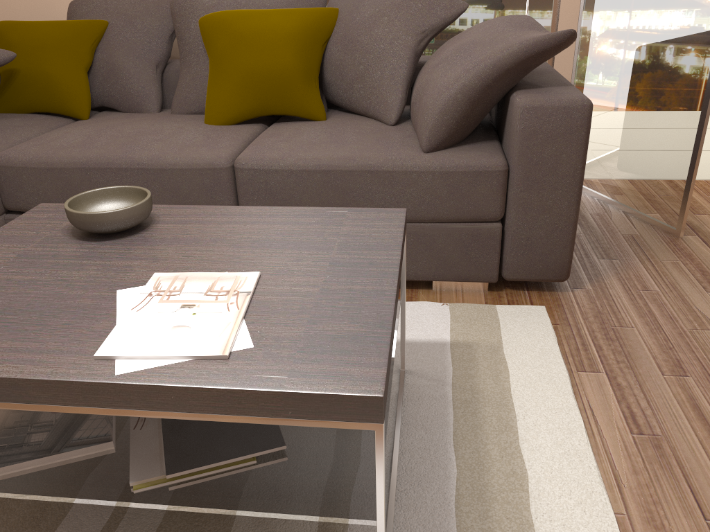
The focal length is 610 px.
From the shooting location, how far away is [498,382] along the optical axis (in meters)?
1.90

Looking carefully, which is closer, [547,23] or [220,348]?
[220,348]

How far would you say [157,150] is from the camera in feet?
7.87

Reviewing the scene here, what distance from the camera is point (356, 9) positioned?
273 centimetres

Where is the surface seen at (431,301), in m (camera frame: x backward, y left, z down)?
(-2.39, -0.30, 0.14)

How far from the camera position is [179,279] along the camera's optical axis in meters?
1.35

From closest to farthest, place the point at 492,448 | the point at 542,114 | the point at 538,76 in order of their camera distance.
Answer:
the point at 492,448 < the point at 542,114 < the point at 538,76

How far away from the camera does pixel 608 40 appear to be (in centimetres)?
311

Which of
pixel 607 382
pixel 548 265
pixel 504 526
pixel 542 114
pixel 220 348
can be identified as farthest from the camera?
pixel 548 265

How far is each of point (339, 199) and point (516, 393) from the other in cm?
96

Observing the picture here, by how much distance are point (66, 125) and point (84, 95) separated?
0.55ft

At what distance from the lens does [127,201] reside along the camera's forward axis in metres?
1.74

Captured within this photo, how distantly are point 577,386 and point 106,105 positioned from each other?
263 cm

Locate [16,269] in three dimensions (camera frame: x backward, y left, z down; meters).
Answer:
(-1.44, 0.79, 0.01)

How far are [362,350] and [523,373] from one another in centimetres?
101

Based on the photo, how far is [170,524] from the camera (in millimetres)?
1445

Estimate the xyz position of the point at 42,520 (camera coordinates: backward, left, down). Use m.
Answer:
(-1.47, 0.75, 0.61)

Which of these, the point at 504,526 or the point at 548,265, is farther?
the point at 548,265

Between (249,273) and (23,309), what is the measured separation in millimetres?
466

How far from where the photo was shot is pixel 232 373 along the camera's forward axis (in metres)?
1.05

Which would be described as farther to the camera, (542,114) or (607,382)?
(542,114)

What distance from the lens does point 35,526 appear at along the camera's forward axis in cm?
145

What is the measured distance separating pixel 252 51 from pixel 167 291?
1685 mm
